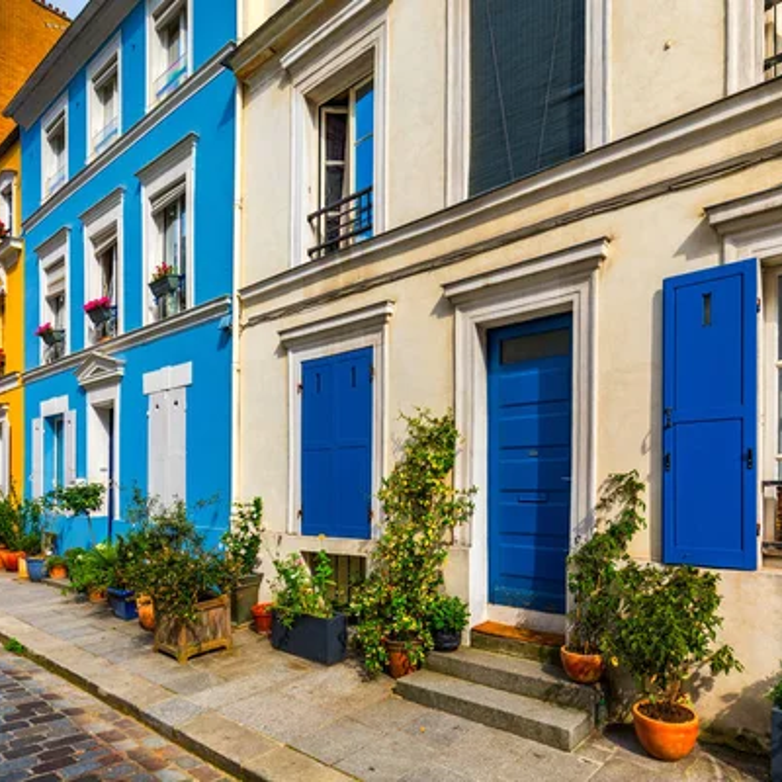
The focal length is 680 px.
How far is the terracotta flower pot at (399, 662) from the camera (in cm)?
548.0
